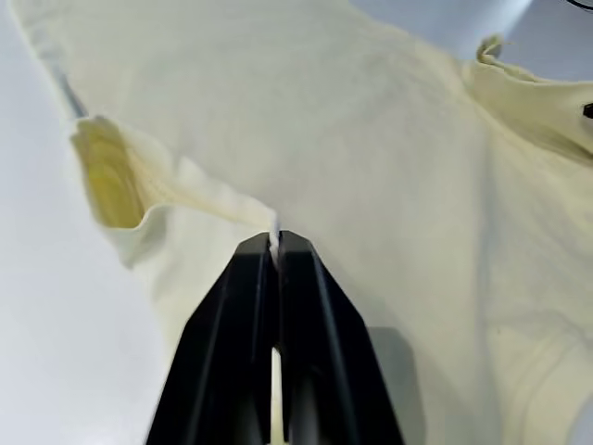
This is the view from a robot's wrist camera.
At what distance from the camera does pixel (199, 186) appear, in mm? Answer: Around 144mm.
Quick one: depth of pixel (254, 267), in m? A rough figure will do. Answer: Around 0.07m.
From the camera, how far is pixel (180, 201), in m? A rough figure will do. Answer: Around 0.14m.
